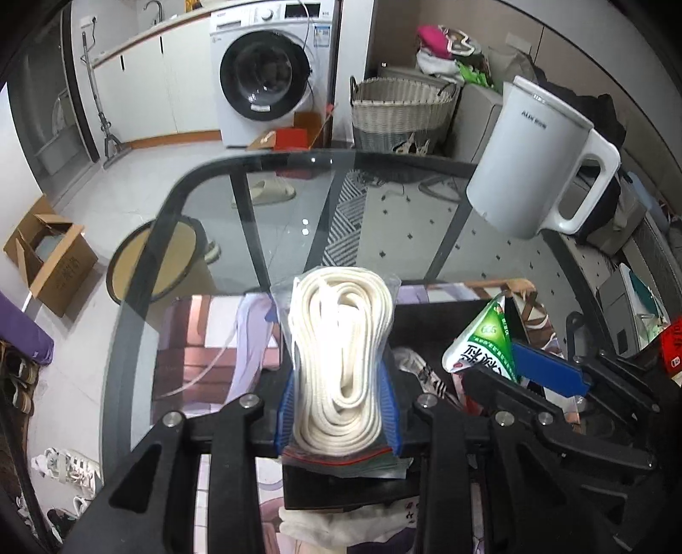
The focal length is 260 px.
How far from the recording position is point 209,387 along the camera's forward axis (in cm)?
18.8

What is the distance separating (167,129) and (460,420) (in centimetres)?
196.7

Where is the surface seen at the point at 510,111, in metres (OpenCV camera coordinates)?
(0.223, -0.225, 0.232)

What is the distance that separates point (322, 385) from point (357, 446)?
3.1cm

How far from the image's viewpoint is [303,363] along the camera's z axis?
0.102m

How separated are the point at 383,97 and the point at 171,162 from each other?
4.024 ft

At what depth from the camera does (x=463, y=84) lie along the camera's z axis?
93.2 centimetres

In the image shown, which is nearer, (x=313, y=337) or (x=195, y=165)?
(x=313, y=337)

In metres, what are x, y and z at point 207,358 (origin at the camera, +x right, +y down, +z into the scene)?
(-0.116, 0.065, 0.202)

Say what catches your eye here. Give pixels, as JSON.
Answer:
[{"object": "glass table", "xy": [299, 205]}]

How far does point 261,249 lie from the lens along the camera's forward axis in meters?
0.382

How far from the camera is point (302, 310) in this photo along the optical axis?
0.359 feet

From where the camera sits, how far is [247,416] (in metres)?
0.067

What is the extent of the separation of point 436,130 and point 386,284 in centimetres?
112.2

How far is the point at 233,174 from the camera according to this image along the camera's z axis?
414 mm

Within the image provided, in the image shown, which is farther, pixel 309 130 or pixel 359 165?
pixel 309 130

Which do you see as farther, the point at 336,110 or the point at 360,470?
the point at 336,110

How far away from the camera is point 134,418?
6.49 inches
